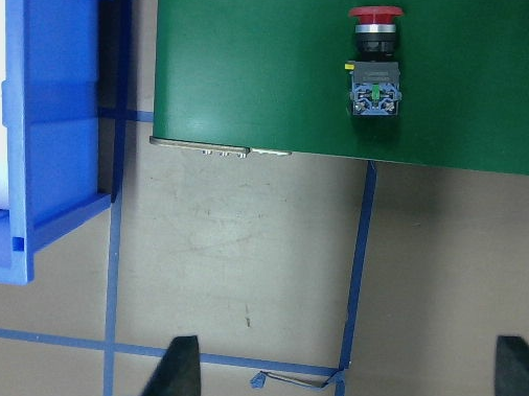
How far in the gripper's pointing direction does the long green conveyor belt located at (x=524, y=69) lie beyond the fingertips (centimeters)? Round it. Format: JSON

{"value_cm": 23}

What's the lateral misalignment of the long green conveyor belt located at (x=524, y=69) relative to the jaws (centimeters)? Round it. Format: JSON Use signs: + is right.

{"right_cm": 15}

